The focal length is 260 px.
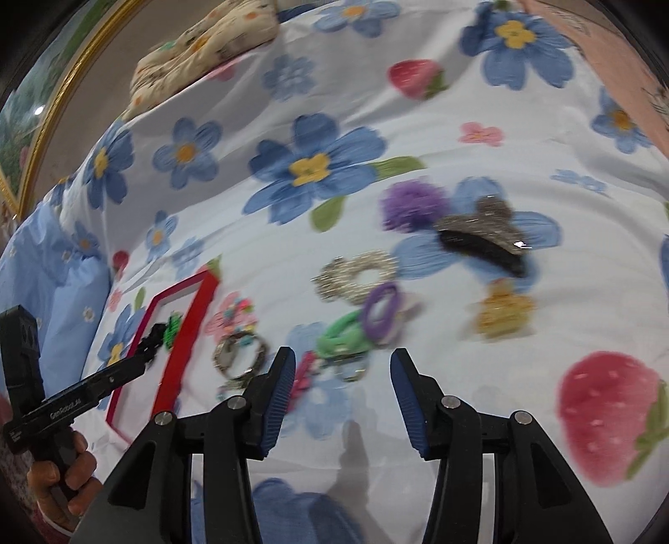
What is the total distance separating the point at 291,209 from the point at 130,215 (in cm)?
50.8

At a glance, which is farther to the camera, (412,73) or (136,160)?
(136,160)

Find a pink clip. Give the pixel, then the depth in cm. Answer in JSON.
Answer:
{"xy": [303, 377], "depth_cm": 20.5}

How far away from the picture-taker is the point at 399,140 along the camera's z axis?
388 millimetres

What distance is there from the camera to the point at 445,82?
0.346 m

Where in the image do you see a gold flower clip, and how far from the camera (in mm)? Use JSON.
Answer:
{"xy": [504, 314], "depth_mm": 149}

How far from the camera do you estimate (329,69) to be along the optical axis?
373 millimetres

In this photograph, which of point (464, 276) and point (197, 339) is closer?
point (464, 276)

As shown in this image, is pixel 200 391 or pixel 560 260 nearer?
pixel 560 260

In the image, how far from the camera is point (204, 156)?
0.450 metres

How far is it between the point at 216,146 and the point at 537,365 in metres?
0.617

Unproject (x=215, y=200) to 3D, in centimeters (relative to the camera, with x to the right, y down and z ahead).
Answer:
(-27.8, -19.3, 50.3)

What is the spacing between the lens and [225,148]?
44.9 cm

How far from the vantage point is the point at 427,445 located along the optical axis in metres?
0.063

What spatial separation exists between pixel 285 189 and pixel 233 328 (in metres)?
0.273

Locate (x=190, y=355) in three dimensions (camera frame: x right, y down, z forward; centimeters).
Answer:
(-20.3, 9.2, 29.8)

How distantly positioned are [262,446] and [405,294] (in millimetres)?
176

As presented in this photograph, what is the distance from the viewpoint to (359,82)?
38.6 centimetres

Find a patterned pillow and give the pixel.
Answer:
(205, 46)

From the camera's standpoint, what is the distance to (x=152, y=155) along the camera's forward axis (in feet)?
1.380
